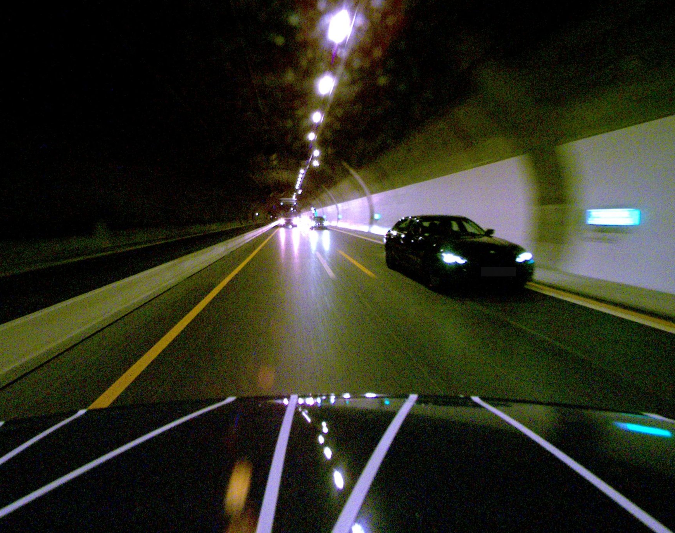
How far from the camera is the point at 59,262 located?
12685 millimetres

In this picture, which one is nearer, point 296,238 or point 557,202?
point 557,202

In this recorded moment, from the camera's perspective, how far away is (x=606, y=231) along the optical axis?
26.4ft

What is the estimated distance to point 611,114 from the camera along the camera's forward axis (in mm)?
7067

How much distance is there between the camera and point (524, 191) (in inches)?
411

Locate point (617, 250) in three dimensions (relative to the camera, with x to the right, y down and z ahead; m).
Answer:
(5.52, -0.38, 7.82)

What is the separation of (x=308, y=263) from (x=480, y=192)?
21.1 ft

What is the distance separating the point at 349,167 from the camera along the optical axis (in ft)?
92.0

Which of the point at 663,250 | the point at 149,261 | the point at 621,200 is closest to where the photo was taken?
the point at 663,250

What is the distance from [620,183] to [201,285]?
9228 mm

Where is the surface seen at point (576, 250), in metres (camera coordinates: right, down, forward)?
(5.37, -0.44, 8.80)

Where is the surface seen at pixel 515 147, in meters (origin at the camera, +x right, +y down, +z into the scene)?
(4.78, -3.29, 9.96)

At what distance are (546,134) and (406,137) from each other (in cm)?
740

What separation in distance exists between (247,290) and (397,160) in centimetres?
1318

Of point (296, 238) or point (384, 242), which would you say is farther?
point (296, 238)

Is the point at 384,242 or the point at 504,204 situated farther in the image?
the point at 504,204

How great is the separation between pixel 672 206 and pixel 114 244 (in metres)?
21.5

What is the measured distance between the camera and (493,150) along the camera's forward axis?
35.9ft

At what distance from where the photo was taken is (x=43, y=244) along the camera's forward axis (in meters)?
13.0

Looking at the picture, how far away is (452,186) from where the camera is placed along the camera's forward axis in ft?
47.6

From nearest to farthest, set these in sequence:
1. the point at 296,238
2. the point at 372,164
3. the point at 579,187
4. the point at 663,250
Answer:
1. the point at 663,250
2. the point at 579,187
3. the point at 372,164
4. the point at 296,238

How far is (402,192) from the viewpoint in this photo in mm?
20745

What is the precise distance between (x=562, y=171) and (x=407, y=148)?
8.46 metres
